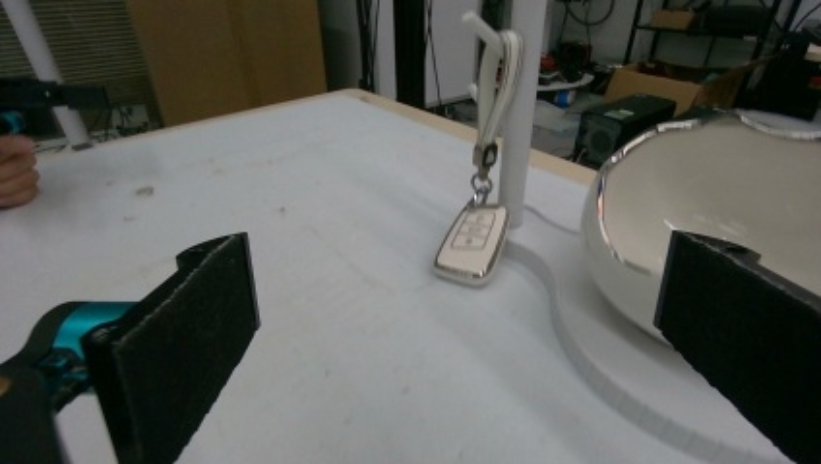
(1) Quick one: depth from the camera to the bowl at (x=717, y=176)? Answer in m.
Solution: 0.241 m
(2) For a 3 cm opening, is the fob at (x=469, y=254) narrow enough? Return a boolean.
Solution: false
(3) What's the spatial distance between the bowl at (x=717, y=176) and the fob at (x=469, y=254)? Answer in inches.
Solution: 6.1 in
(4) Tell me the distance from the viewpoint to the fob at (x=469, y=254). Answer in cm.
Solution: 29.9 cm
